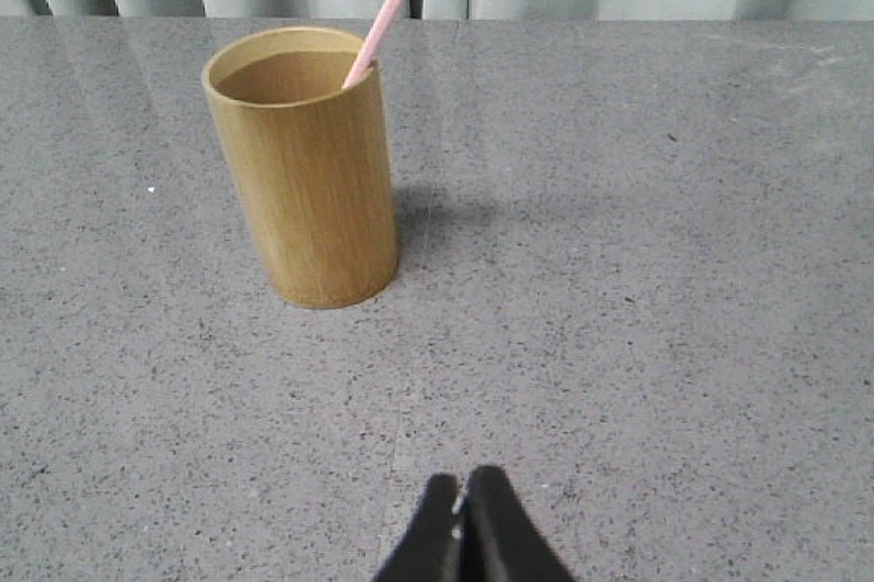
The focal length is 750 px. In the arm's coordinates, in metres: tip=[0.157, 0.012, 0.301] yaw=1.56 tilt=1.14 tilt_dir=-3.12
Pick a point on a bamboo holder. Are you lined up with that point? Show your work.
Bamboo holder: at (305, 144)
Going straight down, the gripper lands: below the picture
Gap right in the picture ≈ -0.083 m
Gap up in the picture ≈ 0.240 m
Picture right, in the arm's axes = (cos(yaw), sin(yaw)) = (cos(1.56), sin(1.56)) = (0.011, 1.000)
Picture up, in the arm's axes = (-sin(yaw), cos(yaw)) = (-1.000, 0.011)
Move = gap right × picture right + gap up × picture up = -0.083 × (0.011, 1.000) + 0.240 × (-1.000, 0.011) = (-0.241, -0.080) m
Goal = tip + move = (0.157, 0.012) + (-0.241, -0.080) = (-0.084, -0.068) m
Length of the move = √((-0.241)² + (-0.080)²) = 0.254 m
Lined up (within 0.02 m)? 0.254 ≥ 0.02, so no
